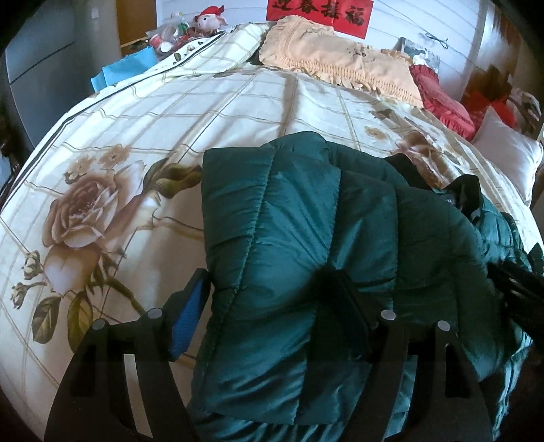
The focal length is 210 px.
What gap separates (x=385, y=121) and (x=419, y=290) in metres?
0.34

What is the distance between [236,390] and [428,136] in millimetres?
518

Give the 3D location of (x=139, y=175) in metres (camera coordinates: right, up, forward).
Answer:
(-0.145, 0.052, 0.199)

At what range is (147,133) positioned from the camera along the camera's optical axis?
0.814 feet

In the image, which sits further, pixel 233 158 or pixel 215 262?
pixel 233 158

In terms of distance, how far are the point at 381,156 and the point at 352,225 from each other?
199mm

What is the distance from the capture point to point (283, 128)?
0.26 metres

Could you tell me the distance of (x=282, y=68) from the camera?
1.916 feet

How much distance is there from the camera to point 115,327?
0.06m

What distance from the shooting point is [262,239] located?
0.326ft

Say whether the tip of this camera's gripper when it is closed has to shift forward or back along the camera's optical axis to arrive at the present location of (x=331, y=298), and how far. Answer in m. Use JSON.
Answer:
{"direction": "back", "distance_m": 0.033}

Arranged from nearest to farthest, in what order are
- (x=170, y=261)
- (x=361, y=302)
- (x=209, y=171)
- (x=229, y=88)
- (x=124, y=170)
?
(x=361, y=302), (x=209, y=171), (x=170, y=261), (x=124, y=170), (x=229, y=88)

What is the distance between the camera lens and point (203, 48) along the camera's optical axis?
1.751ft

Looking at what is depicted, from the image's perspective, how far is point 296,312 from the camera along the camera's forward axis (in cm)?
9.3

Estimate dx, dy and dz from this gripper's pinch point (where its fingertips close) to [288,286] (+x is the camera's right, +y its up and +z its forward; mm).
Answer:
(10, 4, -34)

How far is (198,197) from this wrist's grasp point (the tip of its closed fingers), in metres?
0.10

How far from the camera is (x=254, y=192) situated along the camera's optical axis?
4.32 inches

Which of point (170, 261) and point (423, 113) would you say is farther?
point (423, 113)

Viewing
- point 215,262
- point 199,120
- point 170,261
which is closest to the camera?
point 215,262

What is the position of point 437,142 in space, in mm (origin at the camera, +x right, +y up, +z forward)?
(364, 172, 320)

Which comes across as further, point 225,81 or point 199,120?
point 225,81

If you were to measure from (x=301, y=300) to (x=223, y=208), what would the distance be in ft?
0.20

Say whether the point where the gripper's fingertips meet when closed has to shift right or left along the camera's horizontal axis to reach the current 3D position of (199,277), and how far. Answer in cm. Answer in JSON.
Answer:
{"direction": "left", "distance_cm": 3.5}

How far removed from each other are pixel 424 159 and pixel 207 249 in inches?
13.79

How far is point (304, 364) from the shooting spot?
0.08 meters

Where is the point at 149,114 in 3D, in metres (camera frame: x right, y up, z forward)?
(-0.207, 0.186, 0.284)
